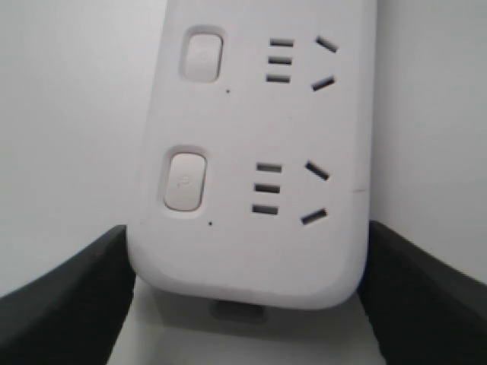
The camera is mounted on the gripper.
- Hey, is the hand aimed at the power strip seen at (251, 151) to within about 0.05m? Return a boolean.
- True
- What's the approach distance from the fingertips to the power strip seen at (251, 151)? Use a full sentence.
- The forward distance from the fingertips along the gripper's pointing direction to the power strip seen at (251, 151) is 0.006m.
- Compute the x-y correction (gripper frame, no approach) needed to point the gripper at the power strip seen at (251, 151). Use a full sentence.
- The sideways and vertical offset from the gripper's axis to the power strip seen at (251, 151) is 0.001m to the right and 0.036m up.
